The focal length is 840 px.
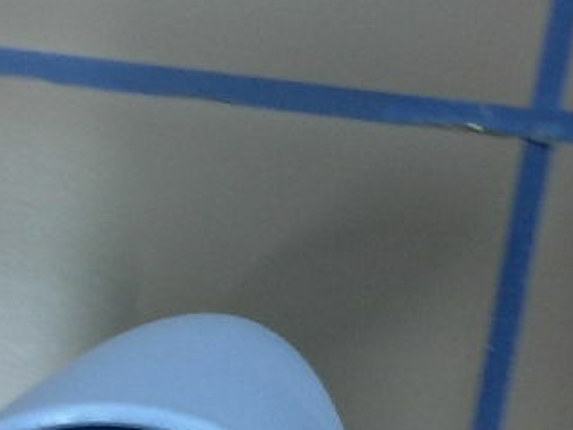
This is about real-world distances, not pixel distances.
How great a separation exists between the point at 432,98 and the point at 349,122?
0.025m

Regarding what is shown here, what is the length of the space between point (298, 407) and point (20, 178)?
128mm

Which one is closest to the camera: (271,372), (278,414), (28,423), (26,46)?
(28,423)

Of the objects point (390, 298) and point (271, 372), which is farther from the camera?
point (390, 298)

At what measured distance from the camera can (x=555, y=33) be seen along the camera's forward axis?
0.246 m

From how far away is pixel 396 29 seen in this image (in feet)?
0.804

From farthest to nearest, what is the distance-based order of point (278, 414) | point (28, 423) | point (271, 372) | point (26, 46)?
point (26, 46)
point (271, 372)
point (278, 414)
point (28, 423)

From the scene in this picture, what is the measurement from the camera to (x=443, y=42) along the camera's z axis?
0.806 feet

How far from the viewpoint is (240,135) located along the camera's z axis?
0.245 meters

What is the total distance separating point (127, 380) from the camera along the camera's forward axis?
13.2cm

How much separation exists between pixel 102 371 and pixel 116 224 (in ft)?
0.357

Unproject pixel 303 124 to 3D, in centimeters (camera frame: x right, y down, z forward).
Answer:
(0.5, -2.6, 24.6)

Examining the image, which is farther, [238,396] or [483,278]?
[483,278]

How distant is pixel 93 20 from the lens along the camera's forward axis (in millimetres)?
242

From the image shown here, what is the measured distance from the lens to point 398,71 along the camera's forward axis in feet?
0.806

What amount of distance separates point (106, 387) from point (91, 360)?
0.034 m

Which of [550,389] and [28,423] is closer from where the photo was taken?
[28,423]

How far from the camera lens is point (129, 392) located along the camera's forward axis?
0.408ft

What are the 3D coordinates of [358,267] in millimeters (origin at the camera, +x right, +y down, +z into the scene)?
(21, 16, 249)

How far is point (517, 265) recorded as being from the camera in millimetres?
251

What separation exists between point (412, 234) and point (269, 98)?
0.191 ft

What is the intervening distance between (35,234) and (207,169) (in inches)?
2.12

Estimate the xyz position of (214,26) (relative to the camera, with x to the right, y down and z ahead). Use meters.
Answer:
(-0.021, -0.054, 0.243)
